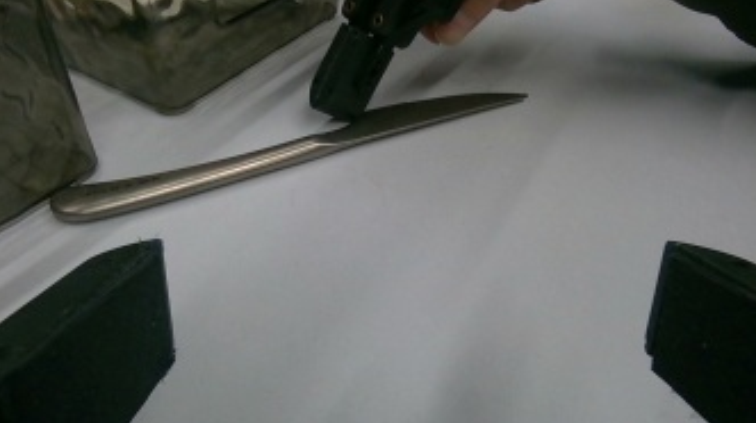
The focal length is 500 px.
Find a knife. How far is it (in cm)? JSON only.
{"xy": [281, 158], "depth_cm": 21.5}
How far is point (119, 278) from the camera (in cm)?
7.0
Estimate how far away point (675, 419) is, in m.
0.156
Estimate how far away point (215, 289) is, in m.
0.172
